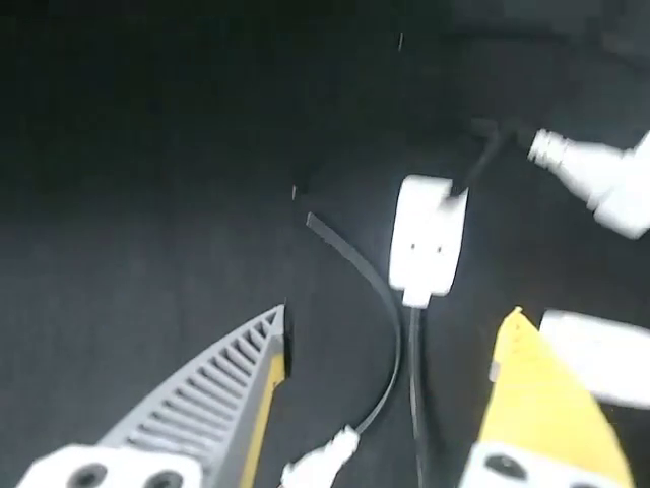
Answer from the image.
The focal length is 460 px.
[request] Determine whether the white corded block located at 430,219 is narrower than 5.9 cm. (yes/no)
[reply] yes
[request] I want to know how far the white corded block located at 430,219 is from the camera. (Unit: centimetres) Digits only.
[reply] 20.8
[request] Please, the length of the white corded block located at 430,219, in centimetres? Digits only.
[reply] 6.1
